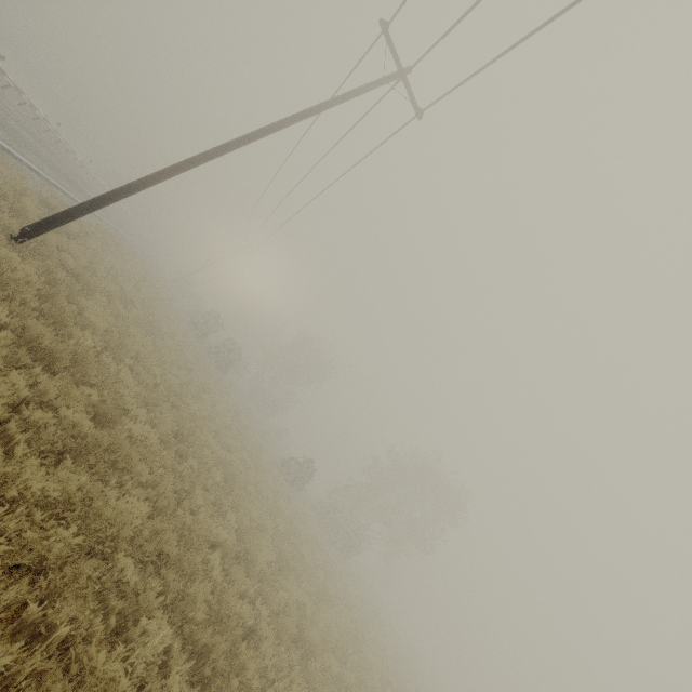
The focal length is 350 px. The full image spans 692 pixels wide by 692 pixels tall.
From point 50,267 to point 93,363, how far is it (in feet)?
11.0

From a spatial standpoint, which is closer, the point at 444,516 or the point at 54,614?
the point at 54,614

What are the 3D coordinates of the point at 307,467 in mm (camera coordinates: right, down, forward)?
(-3184, 10091, 28703)

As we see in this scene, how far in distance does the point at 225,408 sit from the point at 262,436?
9383mm

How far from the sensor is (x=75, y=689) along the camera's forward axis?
3416 millimetres

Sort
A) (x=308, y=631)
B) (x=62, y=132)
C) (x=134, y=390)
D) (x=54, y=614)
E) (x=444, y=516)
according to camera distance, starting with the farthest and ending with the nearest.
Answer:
(x=62, y=132) > (x=444, y=516) > (x=308, y=631) > (x=134, y=390) > (x=54, y=614)

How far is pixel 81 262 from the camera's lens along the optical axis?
39.9 ft

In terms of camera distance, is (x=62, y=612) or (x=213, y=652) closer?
(x=62, y=612)

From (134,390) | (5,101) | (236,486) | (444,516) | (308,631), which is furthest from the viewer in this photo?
(444,516)

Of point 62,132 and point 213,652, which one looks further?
point 62,132

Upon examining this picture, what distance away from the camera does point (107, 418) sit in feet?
22.8

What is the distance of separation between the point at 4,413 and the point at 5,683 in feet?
10.3

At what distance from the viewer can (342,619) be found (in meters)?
14.1

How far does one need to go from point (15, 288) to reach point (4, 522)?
4.45 meters

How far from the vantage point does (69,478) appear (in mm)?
4703

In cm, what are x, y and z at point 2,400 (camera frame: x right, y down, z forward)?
(-400, 64, 403)

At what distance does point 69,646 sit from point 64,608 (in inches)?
17.6

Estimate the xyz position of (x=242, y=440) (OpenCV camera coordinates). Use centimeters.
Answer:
(-582, 534, 1952)

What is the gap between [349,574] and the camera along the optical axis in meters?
26.7

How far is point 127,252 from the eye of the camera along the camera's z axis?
80.4 feet

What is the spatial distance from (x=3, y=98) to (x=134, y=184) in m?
17.6

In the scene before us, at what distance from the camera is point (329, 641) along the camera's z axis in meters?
10.1
